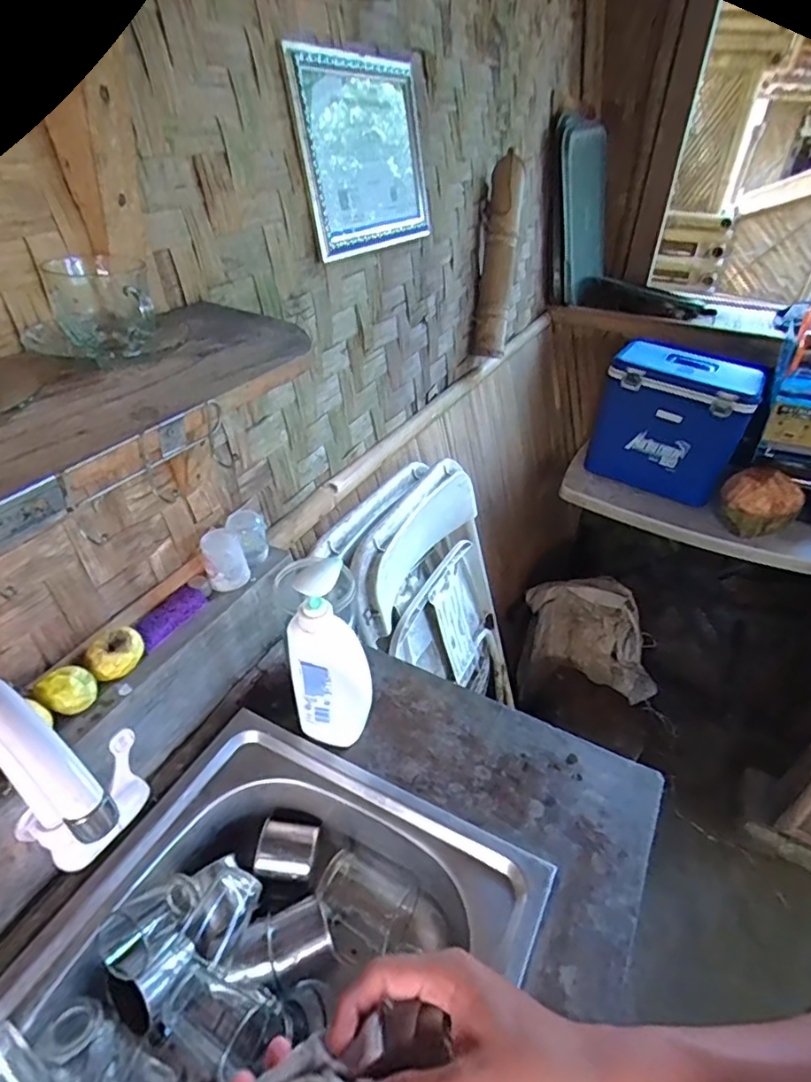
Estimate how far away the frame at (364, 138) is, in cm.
93.4
